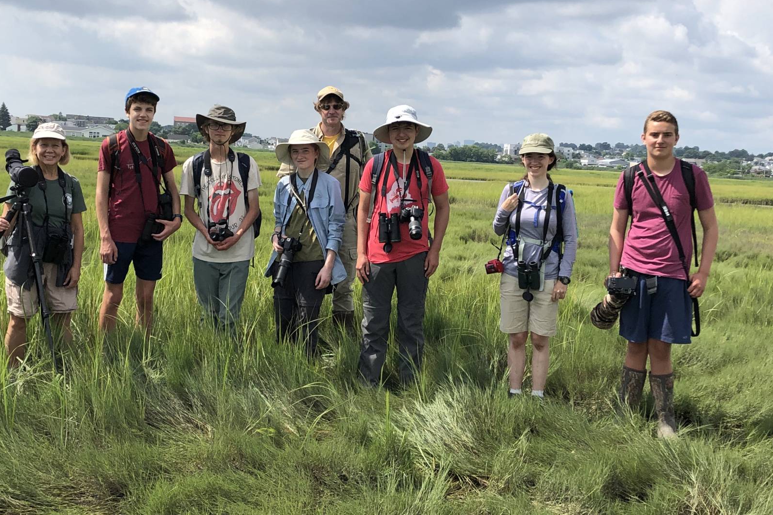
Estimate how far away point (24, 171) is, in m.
3.420
